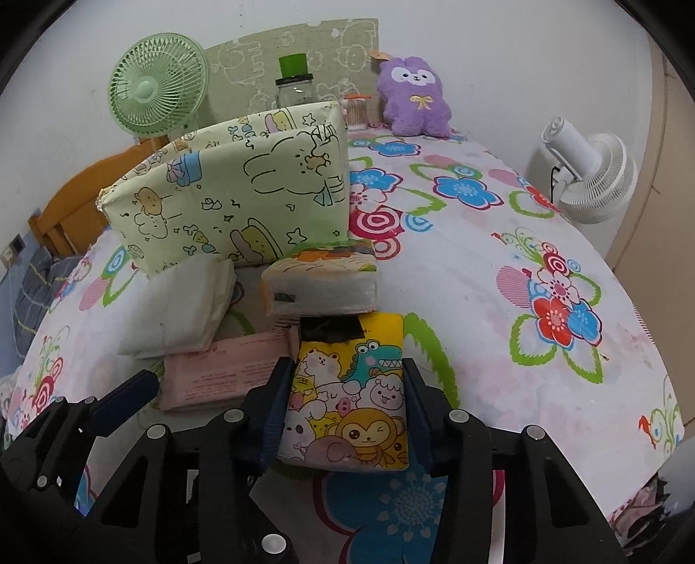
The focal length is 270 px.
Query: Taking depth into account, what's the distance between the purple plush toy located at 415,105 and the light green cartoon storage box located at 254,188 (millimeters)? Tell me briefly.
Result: ~420 mm
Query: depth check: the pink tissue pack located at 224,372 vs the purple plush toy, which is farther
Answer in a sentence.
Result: The purple plush toy is more distant.
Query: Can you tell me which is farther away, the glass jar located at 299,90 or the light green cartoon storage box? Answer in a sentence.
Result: The farther one is the glass jar.
